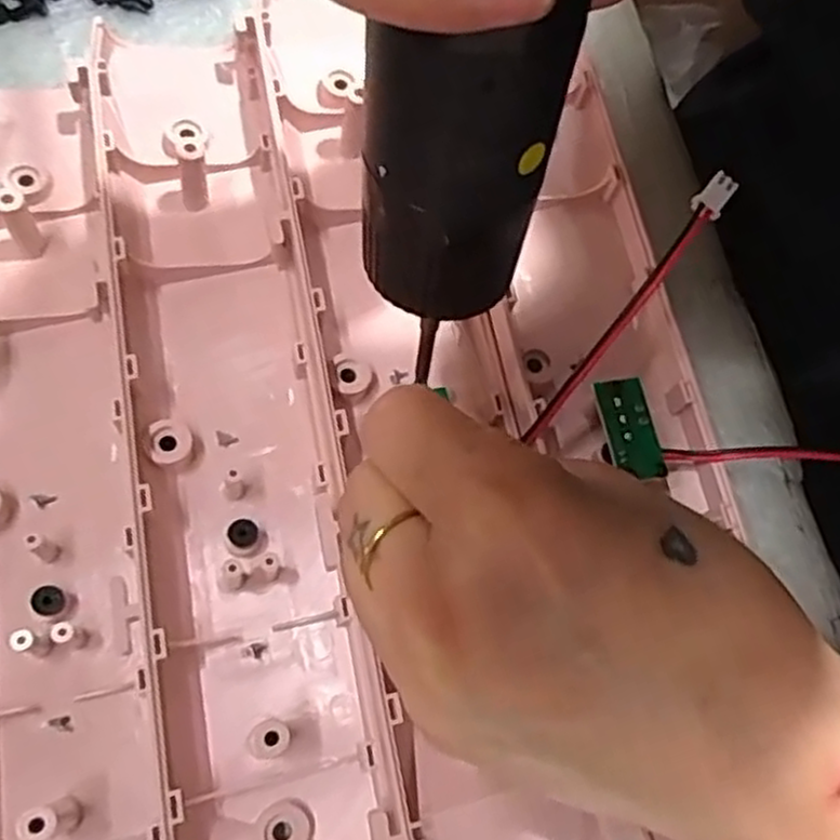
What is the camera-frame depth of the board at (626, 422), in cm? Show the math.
Opposite edges: (618, 380), (642, 480)
Real size across the line of sight ~ 2.8 cm
Size in the image = sqrt((642 - 618)**2 + (480 - 380)**2) = 103 px
Focal length ~ 800 px
Distance = focal length * real size / size in the image = 800 * 2.8 / 103 = 21.7 cm
